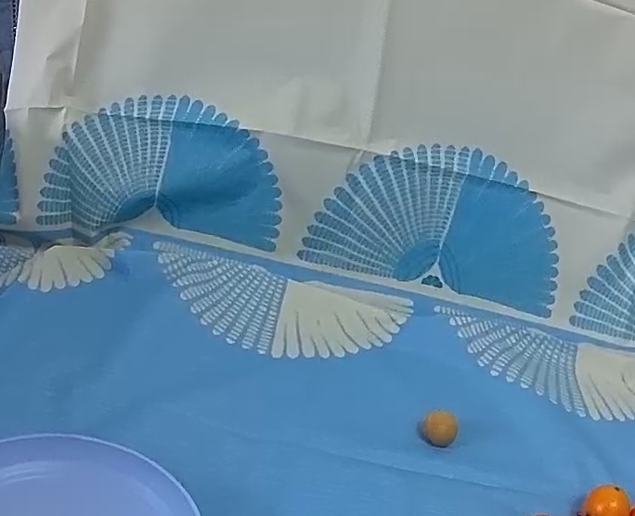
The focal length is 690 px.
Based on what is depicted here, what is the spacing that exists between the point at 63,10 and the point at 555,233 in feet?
1.825

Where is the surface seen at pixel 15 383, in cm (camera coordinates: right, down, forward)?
(-24.0, 9.5, 50.9)

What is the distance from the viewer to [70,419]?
19.21 inches

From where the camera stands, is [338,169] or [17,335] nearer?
[17,335]

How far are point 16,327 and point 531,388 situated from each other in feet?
1.519

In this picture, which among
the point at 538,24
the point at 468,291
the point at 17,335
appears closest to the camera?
the point at 17,335

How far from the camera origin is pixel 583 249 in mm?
696

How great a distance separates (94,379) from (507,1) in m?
0.524

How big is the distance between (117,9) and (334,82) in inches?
9.13

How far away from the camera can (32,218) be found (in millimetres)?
691

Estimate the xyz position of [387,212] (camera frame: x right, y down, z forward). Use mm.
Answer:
(70, -47, 699)

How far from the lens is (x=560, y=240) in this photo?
696mm

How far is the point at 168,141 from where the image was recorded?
2.236 ft

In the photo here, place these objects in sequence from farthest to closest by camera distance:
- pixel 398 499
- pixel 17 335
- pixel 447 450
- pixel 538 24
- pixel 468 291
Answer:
pixel 468 291 > pixel 538 24 > pixel 17 335 > pixel 447 450 > pixel 398 499

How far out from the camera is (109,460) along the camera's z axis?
43.6cm

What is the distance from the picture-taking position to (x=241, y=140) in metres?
0.682

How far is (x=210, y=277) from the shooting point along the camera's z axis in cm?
66.7

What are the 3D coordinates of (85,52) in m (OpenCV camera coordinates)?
(-0.231, -0.219, 0.669)

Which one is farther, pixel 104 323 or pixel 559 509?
pixel 104 323

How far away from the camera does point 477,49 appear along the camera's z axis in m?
0.660

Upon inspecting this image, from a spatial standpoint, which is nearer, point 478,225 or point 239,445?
point 239,445

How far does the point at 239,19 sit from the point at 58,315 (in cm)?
33.5

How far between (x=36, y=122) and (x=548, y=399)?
56.6cm
